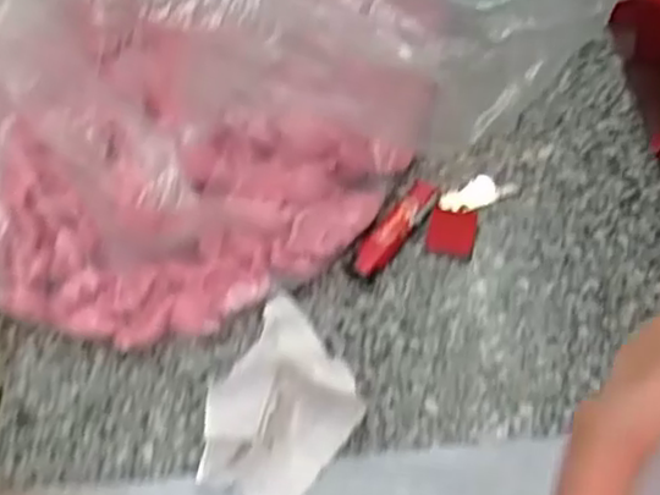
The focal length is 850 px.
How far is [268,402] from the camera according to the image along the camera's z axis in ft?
1.349

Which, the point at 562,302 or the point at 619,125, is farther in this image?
the point at 619,125

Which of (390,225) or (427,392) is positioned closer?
(427,392)

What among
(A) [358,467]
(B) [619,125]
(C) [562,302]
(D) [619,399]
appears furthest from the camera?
(B) [619,125]

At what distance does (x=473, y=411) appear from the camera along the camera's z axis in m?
0.433

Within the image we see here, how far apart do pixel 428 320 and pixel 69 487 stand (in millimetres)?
203

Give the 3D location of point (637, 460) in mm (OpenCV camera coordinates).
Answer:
(67, 46, 183)

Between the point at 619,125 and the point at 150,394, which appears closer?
the point at 150,394

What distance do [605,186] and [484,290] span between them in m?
0.103

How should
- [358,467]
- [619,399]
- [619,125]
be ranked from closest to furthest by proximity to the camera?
[619,399]
[358,467]
[619,125]

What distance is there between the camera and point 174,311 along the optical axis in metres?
0.484

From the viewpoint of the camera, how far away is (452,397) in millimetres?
439

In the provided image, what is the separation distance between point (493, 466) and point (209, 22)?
248mm

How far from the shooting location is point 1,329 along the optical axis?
52.0cm

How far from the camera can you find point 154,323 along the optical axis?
1.584 ft

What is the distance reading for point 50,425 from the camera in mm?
472

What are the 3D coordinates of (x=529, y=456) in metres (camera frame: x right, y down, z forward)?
(0.097, 0.101, 0.410)

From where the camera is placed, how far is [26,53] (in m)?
0.430

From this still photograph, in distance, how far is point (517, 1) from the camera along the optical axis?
1.603 ft

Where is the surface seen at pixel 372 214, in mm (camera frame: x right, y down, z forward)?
(26, -20, 506)

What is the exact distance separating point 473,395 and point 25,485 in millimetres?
235

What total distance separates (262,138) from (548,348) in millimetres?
198

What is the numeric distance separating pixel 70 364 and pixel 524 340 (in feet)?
0.835
